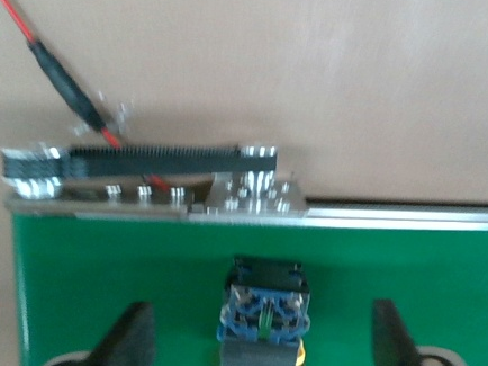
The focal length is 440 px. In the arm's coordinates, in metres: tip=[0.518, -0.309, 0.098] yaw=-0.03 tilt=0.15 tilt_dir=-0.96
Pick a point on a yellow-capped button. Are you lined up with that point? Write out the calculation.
Yellow-capped button: at (263, 320)
Going straight down, the gripper lands at: (263, 297)
Offset right in the image ≈ 0.000 m
Offset up in the image ≈ -0.008 m
Image right, in the arm's axes = (cos(yaw), sin(yaw)) = (cos(-0.03), sin(-0.03)) = (1.000, -0.030)
Image up, in the arm's axes = (-sin(yaw), cos(yaw)) = (0.030, 1.000)
Move = offset right · image right + offset up · image up = 0.000 · (1.000, -0.030) + (-0.008) · (0.030, 1.000) = (0.000, -0.008) m
Target = tip + move = (0.518, -0.309) + (0.000, -0.008) = (0.518, -0.317) m
Distance to move = √(0.000² + (-0.008)²) = 0.008 m
Lined up (within 0.02 m)? 0.008 < 0.02, so yes
